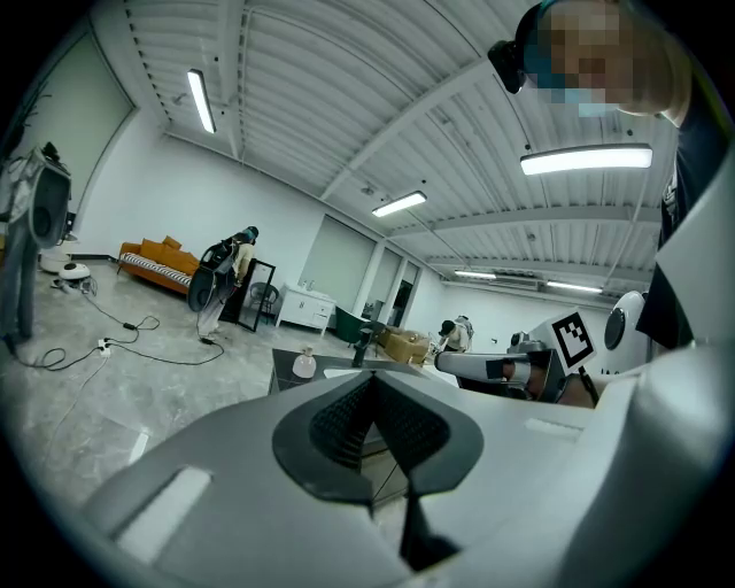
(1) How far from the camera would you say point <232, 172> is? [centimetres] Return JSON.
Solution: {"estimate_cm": 239.1}
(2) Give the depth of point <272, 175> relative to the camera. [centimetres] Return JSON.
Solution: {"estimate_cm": 265.2}
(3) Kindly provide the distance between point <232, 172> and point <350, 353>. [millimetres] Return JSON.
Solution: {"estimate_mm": 4103}
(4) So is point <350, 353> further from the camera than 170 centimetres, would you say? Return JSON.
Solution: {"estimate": true}
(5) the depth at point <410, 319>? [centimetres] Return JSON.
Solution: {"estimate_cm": 475.0}
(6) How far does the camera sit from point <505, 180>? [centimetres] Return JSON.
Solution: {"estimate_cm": 152.7}
